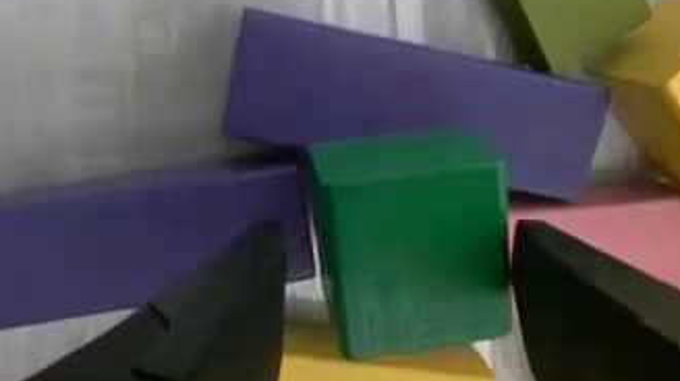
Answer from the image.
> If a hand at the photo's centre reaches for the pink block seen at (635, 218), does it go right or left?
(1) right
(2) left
1
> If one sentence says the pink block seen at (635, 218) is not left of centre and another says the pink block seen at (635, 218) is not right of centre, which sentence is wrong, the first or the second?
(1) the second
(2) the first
1
